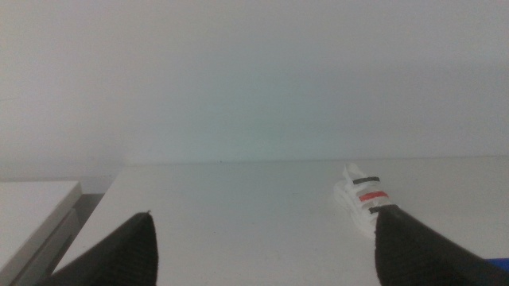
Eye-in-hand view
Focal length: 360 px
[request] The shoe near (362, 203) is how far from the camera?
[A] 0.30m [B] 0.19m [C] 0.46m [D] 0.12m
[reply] [C]
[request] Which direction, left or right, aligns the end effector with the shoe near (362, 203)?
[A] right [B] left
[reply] [A]
